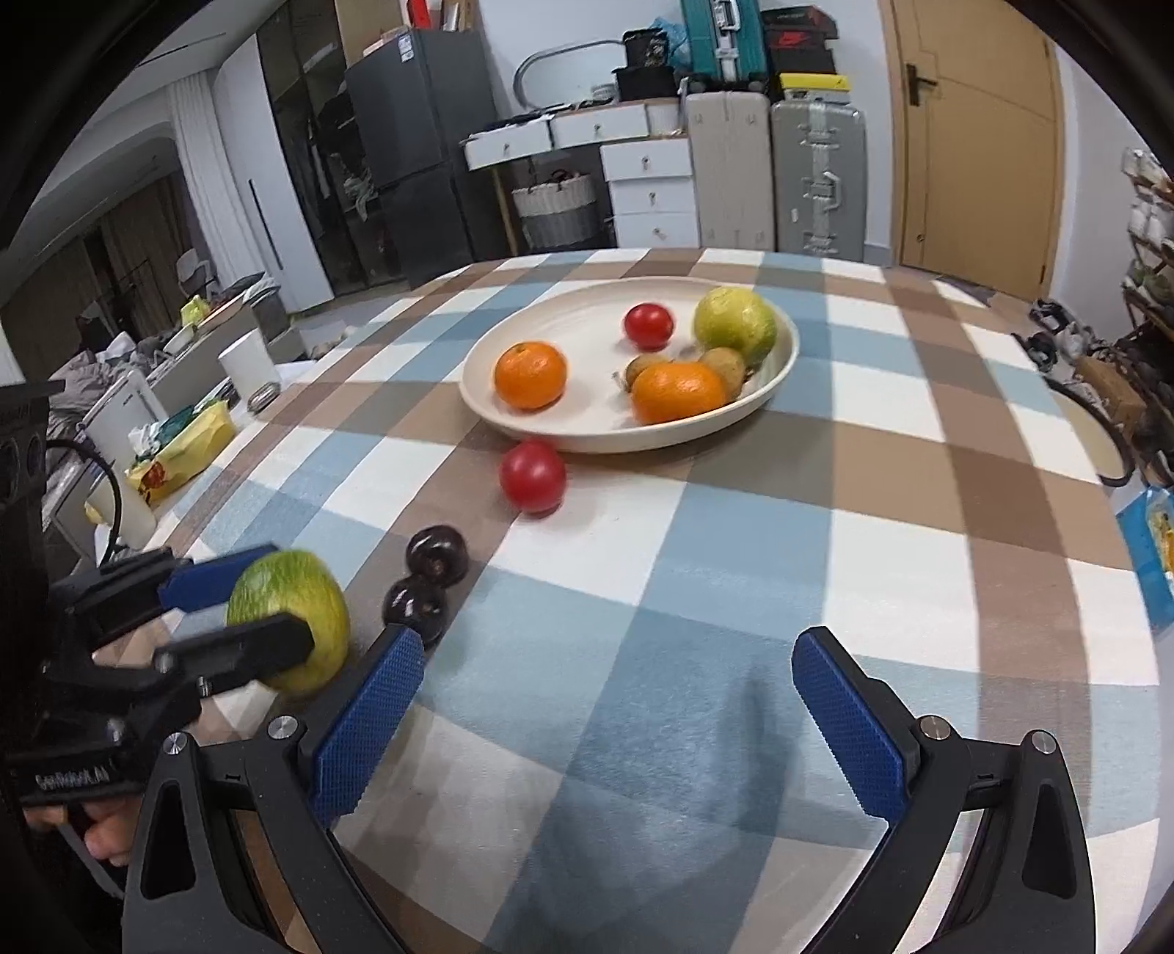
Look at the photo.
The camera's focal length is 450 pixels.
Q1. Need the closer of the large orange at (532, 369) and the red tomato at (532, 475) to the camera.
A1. red tomato

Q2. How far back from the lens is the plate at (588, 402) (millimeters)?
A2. 244

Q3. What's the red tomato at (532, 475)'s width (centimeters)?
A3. 2.7

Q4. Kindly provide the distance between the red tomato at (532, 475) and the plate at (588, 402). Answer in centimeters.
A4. 8.3

